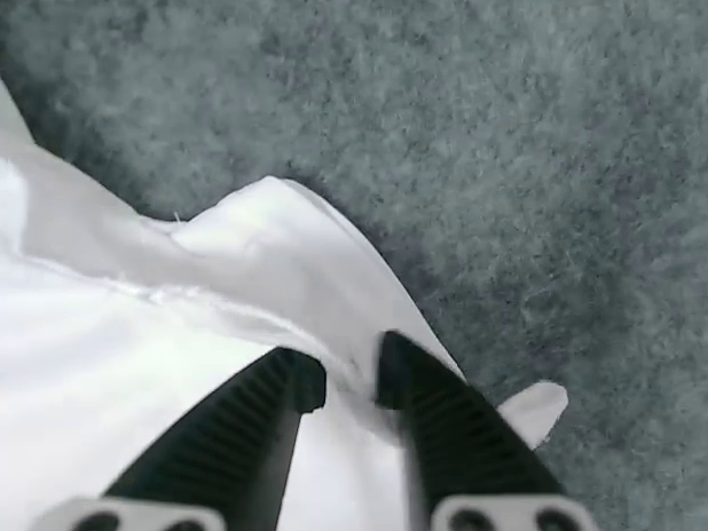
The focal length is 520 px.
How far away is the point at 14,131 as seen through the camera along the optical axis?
0.471 ft

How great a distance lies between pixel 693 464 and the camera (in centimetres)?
21.0

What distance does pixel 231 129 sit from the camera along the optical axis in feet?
0.509

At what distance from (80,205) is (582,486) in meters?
0.207

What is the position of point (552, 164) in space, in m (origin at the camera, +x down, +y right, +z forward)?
(-0.034, 0.066, 0.169)

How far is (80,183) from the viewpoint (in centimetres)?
15.1

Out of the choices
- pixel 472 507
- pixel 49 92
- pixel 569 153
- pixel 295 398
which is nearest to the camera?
pixel 472 507

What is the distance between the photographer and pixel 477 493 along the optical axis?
0.080 metres

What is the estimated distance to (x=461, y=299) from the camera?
178 millimetres

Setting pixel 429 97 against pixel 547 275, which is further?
pixel 547 275

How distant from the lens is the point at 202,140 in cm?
15.5

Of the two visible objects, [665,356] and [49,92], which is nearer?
[49,92]

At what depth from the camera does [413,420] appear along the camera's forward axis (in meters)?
0.098

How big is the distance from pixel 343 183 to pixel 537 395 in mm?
106

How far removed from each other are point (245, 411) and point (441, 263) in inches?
3.69

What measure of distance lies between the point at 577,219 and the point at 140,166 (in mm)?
142

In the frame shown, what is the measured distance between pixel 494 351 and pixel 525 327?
14 millimetres

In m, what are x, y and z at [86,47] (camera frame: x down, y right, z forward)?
(-0.060, -0.074, 0.145)

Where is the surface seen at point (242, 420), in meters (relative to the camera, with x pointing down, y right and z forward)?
(0.029, -0.021, 0.098)

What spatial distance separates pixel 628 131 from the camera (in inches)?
6.67

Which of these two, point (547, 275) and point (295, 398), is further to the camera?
point (547, 275)

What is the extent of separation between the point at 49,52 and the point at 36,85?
10mm

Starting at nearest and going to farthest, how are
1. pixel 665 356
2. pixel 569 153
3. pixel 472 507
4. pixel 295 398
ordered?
pixel 472 507 → pixel 295 398 → pixel 569 153 → pixel 665 356
